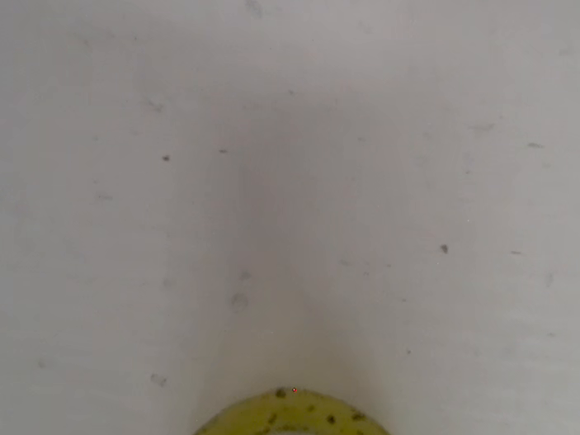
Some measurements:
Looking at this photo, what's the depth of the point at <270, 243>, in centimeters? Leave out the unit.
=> 11.2
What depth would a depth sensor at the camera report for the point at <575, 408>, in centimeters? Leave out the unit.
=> 10.7
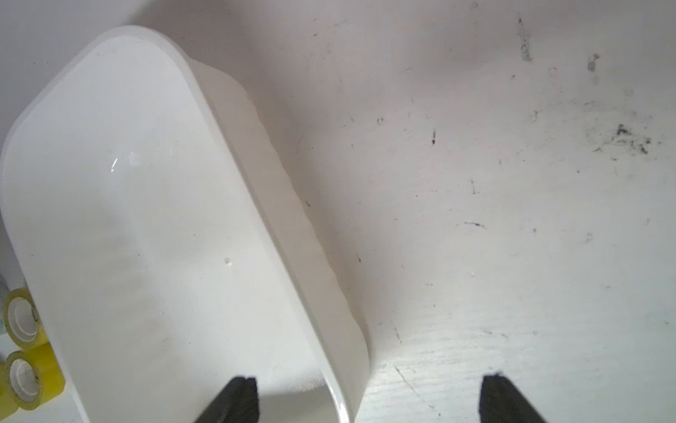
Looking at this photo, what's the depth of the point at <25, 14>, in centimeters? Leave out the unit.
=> 30.9
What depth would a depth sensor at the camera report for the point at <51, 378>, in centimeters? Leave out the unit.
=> 33.8
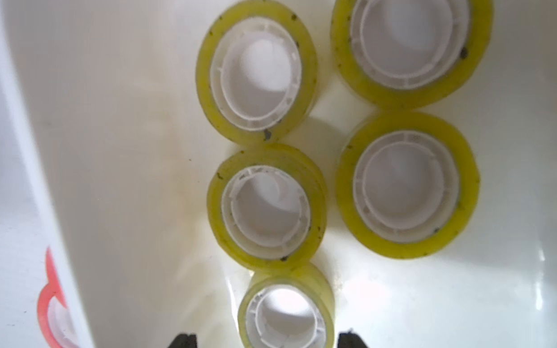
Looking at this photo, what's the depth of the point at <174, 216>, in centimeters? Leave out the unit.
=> 12.4
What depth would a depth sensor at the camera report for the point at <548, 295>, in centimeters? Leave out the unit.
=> 12.4
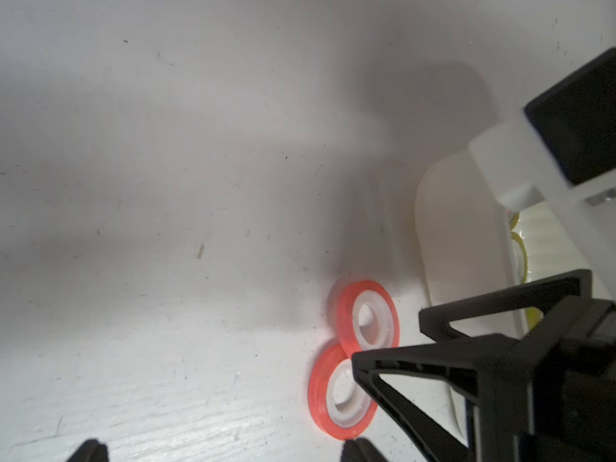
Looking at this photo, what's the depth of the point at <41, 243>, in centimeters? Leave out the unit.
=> 12.8
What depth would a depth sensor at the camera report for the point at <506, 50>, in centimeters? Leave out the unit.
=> 38.7
